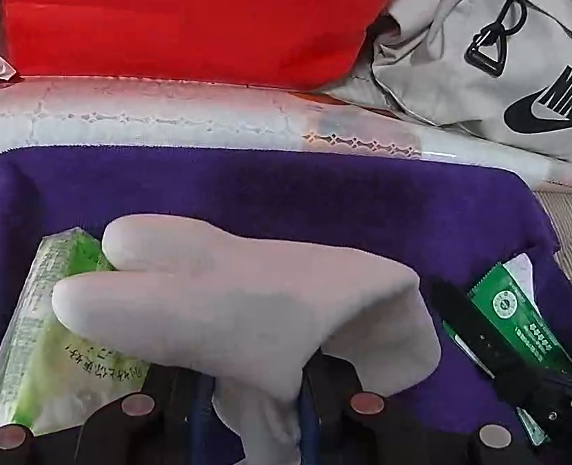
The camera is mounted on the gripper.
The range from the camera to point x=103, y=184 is 16.5 centimeters.
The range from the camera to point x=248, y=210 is 20.0 centimeters.
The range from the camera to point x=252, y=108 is 21.2 centimeters.
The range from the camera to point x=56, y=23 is 18.5 centimeters.
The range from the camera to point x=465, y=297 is 22.8 centimeters.
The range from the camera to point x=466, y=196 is 25.9 centimeters.
